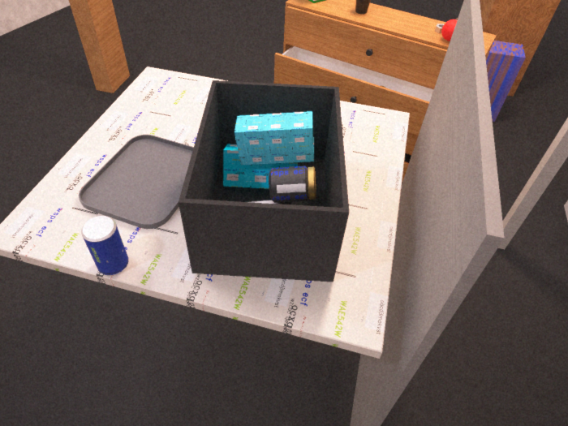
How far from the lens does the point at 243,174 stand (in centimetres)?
104.6

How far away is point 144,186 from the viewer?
1.089 meters

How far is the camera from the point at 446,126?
0.955 m

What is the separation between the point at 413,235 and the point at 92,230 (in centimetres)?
72.5

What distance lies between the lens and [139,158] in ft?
3.796

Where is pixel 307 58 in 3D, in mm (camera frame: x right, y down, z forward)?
(108, -725, 2041)

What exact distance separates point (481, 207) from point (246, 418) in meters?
1.248

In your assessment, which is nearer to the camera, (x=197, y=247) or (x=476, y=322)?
(x=197, y=247)

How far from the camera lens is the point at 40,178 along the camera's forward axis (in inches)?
88.72

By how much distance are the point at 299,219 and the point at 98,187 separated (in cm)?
57.9

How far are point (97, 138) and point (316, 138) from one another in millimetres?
612

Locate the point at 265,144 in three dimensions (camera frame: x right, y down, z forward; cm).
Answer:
(-4.0, -15.3, 96.6)

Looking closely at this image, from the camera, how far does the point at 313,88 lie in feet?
3.372

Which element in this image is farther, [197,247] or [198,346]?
[198,346]

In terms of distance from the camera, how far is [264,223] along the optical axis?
2.613 feet

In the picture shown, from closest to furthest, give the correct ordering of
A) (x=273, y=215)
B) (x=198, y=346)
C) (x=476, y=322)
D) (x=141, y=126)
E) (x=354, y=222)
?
(x=273, y=215)
(x=354, y=222)
(x=141, y=126)
(x=198, y=346)
(x=476, y=322)

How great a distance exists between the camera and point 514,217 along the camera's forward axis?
1923 millimetres
